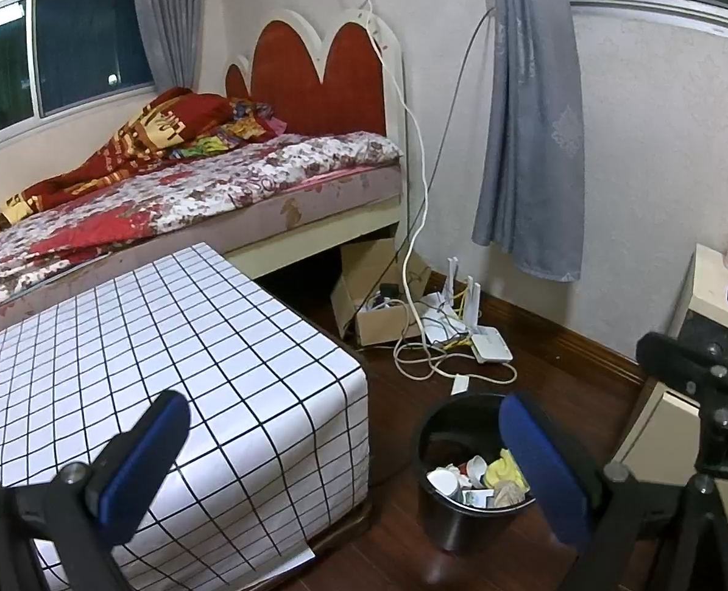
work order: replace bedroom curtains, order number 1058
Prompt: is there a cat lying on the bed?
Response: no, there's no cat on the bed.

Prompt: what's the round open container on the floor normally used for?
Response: holding trash

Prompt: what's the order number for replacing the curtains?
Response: the order number is 1058.

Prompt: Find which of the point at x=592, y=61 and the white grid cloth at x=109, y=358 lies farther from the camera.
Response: point at x=592, y=61

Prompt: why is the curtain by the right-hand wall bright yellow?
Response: it's actually grey, not yellow

